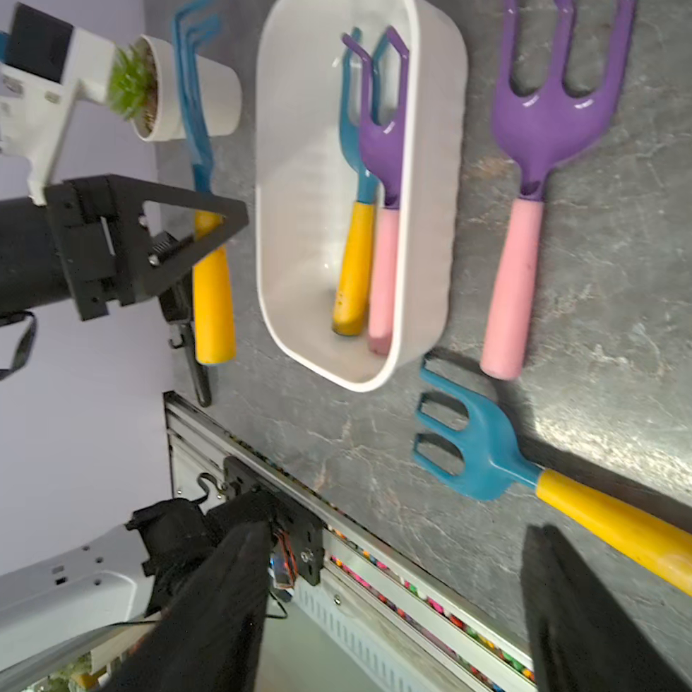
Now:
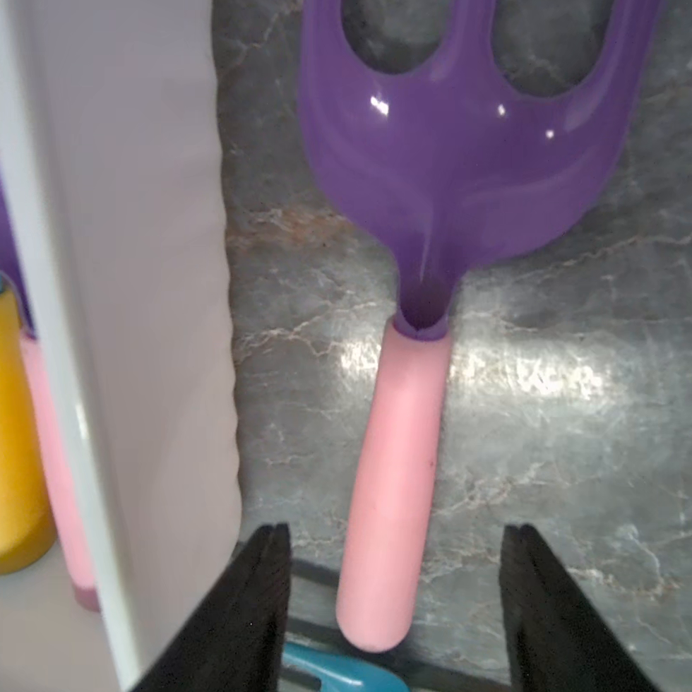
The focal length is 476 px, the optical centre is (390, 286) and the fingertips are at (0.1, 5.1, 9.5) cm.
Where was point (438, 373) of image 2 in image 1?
[534, 218]
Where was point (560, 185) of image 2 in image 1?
[589, 127]
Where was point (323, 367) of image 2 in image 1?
[491, 236]
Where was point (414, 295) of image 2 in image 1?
[527, 183]
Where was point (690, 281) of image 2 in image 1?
[654, 174]
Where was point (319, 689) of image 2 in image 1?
[465, 413]
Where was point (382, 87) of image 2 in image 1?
[519, 102]
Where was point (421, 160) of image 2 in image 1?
[532, 127]
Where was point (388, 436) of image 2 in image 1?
[510, 249]
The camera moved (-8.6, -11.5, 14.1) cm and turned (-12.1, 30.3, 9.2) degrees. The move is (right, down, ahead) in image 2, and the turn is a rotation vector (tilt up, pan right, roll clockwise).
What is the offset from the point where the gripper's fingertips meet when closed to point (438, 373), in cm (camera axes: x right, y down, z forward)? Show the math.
Match in image 1: (534, 218)
Lens distortion: small
With the camera's turn undone = (534, 218) rotated by (12.1, -30.3, -9.2) degrees = (255, 107)
Parallax in y = 107 − 373 = -266 px
Pixels from centre = 107 − 286 = -179 px
Depth = (focal length × move down − pixels from centre × move ahead) ÷ parallax = (476 × (-11.5) − (-179) × 14.1) ÷ (-266) = (-5474 − (-2523.9)) ÷ (-266) = -2950.1 ÷ (-266) = 11.1 cm
Right of the camera = (x − centre x) × depth ÷ focal length = (438 − 390) × 11.1 ÷ 476 = 1.1 cm
Down from the camera = (y − centre y) × depth ÷ focal length = (373 − 286) × 11.1 ÷ 476 = 2.0 cm
From the fingertips = (right, down, depth) − fingertips = (1.1, 2.0, 11.1) − (0.1, 5.1, 9.5) = (1.0, -3.1, 1.6) cm
Between the fingers? no
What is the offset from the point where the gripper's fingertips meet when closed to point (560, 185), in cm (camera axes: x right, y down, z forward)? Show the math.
Match in image 1: (589, 127)
Lens distortion: small
With the camera's turn undone = (589, 127) rotated by (12.1, -30.3, -9.2) degrees = (295, 6)
Parallax in x = 295 − 560 = -265 px
Pixels from centre = 295 − 390 = -95 px
Depth = (focal length × move right − pixels from centre × move ahead) ÷ parallax = (476 × (-8.6) − (-95) × 14.1) ÷ (-265) = (-4093.6 − (-1339.5)) ÷ (-265) = -2754.1 ÷ (-265) = 10.4 cm
Right of the camera = (x − centre x) × depth ÷ focal length = (560 − 390) × 10.4 ÷ 476 = 3.7 cm
Down from the camera = (y − centre y) × depth ÷ focal length = (185 − 286) × 10.4 ÷ 476 = -2.2 cm
From the fingertips = (right, down, depth) − fingertips = (3.7, -2.2, 10.4) − (0.1, 5.1, 9.5) = (3.6, -7.3, 0.9) cm
Between the fingers? no
